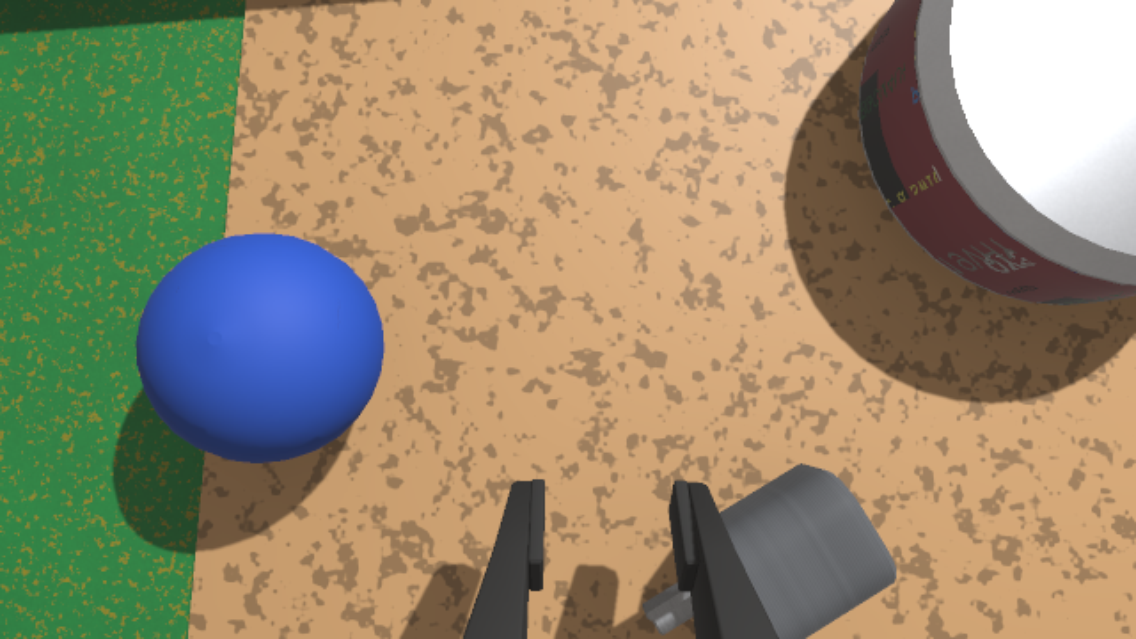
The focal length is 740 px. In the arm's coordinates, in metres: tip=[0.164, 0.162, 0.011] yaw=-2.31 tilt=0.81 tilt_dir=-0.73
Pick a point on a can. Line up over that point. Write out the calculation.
Can: pixel (1010, 141)
Spot straight below the gripper: (599, 478)
Offset right in the picture ≈ 0.071 m
Offset up in the picture ≈ 0.063 m
Picture right, in the arm's axes = (cos(yaw), sin(yaw)) = (cos(-2.31), sin(-2.31)) = (-0.674, -0.739)
Picture up, in the arm's axes = (-sin(yaw), cos(yaw)) = (0.739, -0.674)
Move = offset right * picture right + offset up * picture up = 0.071 * (-0.674, -0.739) + 0.063 * (0.739, -0.674) = (-0.001, -0.095) m
Target = tip + move = (0.164, 0.162) + (-0.001, -0.095) = (0.163, 0.067) m
Distance to move = sqrt((-0.001)^2 + (-0.095)^2) = 0.095 m
Lined up already (within 0.02 m)? 0.095 >= 0.02, so no
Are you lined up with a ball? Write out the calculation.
Ball: pixel (260, 348)
Spot straight below the gripper: (599, 478)
Offset right in the picture ≈ -0.057 m
Offset up in the picture ≈ 0.024 m
Picture right, in the arm's axes = (cos(yaw), sin(yaw)) = (cos(-2.31), sin(-2.31)) = (-0.674, -0.739)
Picture up, in the arm's axes = (-sin(yaw), cos(yaw)) = (0.739, -0.674)
Move = offset right * picture right + offset up * picture up = -0.057 * (-0.674, -0.739) + 0.024 * (0.739, -0.674) = (0.056, 0.026) m
Target = tip + move = (0.164, 0.162) + (0.056, 0.026) = (0.220, 0.188) m
Distance to move = sqrt(0.056^2 + 0.026^2) = 0.062 m
Lined up (within 0.02 m)? 0.062 >= 0.02, so no
